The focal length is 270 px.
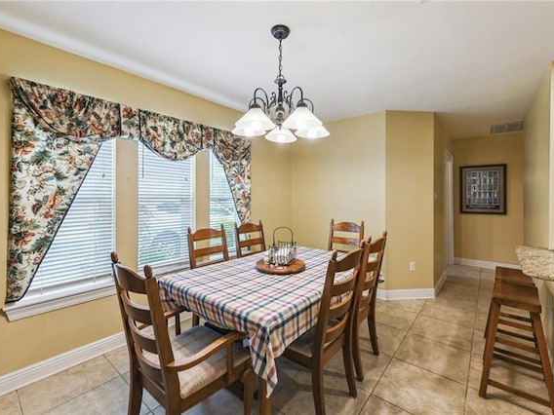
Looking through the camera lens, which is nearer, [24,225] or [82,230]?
[24,225]

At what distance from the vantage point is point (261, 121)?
172 centimetres

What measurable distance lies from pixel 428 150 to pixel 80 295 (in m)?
3.95

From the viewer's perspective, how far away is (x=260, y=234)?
2848mm

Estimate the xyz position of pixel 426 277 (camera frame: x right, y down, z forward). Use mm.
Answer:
(1943, 904, 3408)

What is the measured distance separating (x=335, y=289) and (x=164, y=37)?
6.73 ft

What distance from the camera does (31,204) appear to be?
190 centimetres

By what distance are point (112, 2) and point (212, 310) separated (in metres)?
1.87

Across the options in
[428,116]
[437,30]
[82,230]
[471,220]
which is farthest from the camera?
[471,220]

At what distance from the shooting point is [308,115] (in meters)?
1.70

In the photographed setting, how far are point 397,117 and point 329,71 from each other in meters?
1.45

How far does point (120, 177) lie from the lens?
2.40 metres

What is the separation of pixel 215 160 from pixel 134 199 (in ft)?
3.36

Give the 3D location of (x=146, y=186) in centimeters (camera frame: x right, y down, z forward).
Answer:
(-126, -20, 261)

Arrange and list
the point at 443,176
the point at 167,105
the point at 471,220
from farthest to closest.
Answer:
the point at 471,220 > the point at 443,176 > the point at 167,105

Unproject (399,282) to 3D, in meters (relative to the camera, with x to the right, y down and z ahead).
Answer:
(1.59, 0.98, 3.41)

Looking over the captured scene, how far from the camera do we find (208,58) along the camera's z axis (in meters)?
2.19

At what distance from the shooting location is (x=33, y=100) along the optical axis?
1.87 metres

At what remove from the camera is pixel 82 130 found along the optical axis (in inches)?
82.7

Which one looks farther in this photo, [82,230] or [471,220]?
[471,220]

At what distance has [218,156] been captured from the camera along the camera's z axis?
311cm

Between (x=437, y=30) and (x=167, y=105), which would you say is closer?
(x=437, y=30)

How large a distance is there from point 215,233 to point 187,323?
1.14 m
